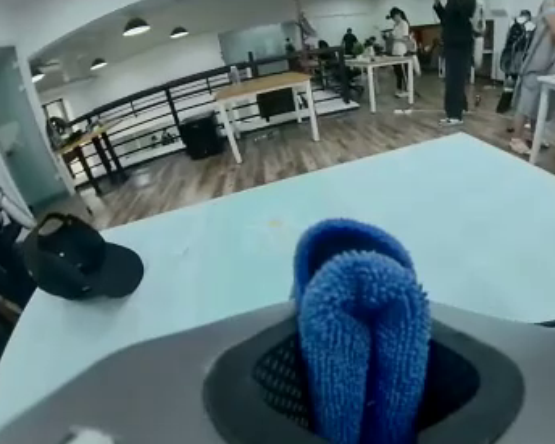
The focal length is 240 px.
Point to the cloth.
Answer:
[363,347]

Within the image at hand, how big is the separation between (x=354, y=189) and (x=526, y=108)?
7.266 feet

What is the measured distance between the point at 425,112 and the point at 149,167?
3945mm

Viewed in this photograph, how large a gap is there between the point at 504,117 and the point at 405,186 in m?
3.24

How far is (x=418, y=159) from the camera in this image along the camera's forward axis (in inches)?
19.80

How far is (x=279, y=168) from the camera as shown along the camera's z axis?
7.648 ft

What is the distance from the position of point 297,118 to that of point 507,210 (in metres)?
3.47

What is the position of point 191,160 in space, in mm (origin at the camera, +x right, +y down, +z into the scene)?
(-1131, -748, 3152)

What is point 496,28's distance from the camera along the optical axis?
98.35 inches

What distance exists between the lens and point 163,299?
0.40 metres

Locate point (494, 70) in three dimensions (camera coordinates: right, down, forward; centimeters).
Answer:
(440.6, -314.3, 307.2)

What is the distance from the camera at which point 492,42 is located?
2.77 m

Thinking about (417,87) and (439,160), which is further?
(417,87)

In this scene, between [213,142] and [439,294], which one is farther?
[213,142]

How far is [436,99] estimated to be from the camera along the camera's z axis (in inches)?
118.01

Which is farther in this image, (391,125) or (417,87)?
(417,87)

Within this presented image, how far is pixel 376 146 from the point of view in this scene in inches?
86.90

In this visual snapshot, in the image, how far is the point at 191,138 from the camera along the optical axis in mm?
2928
